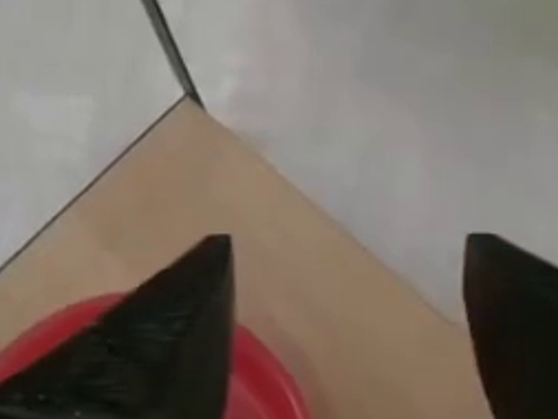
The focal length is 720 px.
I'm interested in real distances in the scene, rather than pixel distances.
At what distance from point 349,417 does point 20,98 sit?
9.56 inches

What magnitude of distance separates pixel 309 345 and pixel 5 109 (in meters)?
0.22

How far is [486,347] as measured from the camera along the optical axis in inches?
3.90

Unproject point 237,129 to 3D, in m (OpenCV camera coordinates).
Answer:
(-0.022, -0.042, 0.366)

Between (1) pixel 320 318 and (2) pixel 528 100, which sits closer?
(1) pixel 320 318

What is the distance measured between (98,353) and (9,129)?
33.8cm

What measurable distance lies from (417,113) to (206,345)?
0.29 meters

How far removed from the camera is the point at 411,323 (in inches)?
10.95

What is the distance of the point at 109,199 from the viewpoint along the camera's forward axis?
0.31 meters

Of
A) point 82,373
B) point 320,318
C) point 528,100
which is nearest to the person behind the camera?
point 82,373

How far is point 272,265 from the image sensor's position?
290mm

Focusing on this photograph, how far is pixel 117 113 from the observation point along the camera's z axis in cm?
37.5

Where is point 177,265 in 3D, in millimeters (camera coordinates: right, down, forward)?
(-13, 7, 96)

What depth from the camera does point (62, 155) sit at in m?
0.37

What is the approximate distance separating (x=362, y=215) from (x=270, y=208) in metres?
0.07

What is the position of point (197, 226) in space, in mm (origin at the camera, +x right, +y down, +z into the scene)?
(-34, 6, 298)

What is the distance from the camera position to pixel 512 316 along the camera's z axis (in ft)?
0.29

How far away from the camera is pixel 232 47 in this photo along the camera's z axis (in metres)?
0.38

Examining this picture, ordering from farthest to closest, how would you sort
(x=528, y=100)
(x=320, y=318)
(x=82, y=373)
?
(x=528, y=100)
(x=320, y=318)
(x=82, y=373)

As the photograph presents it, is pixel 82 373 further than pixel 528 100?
No

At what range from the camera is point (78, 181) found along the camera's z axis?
364mm

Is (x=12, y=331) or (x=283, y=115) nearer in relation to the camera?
(x=12, y=331)

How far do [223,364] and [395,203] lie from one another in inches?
10.14
